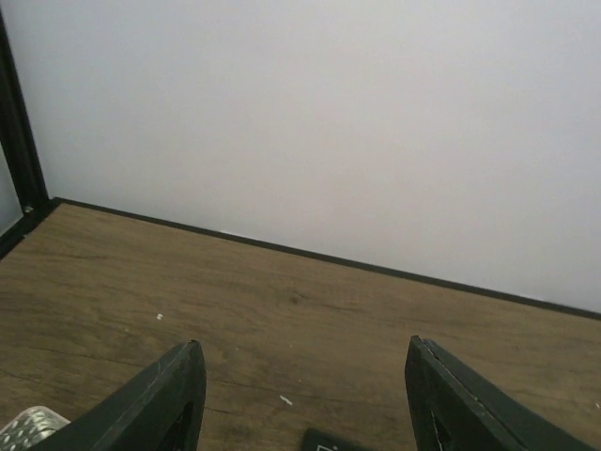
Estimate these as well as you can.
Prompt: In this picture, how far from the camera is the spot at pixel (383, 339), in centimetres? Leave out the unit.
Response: 50

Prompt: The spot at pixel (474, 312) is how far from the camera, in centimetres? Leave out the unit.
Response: 58

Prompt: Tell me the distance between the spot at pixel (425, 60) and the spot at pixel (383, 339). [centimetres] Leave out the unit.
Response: 36

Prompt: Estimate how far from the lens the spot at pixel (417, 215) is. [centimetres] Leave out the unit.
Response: 57

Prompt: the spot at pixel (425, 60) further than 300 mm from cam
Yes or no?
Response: Yes

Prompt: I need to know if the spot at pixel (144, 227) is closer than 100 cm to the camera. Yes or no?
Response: Yes

